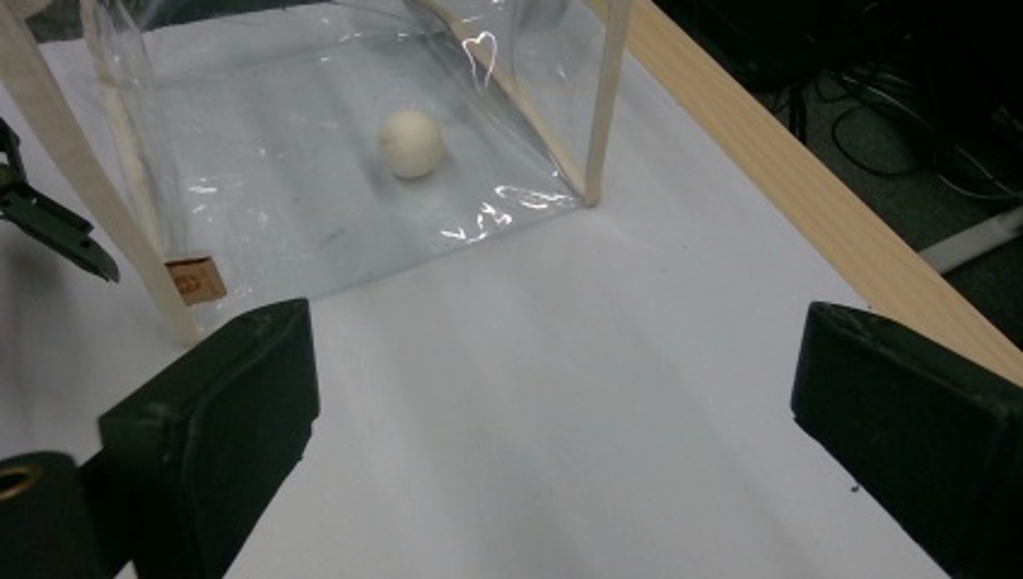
Where in the image do you see the ball, and how far from the camera (in inches)? Answer in JSON.
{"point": [411, 143], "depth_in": 13.1}
